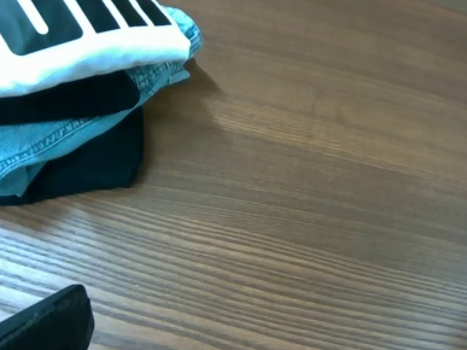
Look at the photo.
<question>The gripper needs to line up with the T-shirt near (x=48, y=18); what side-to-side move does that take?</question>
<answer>6.7 inches left.</answer>
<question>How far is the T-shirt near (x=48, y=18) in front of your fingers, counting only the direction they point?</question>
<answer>8.9 inches.</answer>
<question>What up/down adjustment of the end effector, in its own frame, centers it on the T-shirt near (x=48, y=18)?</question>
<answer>1.8 inches up.</answer>
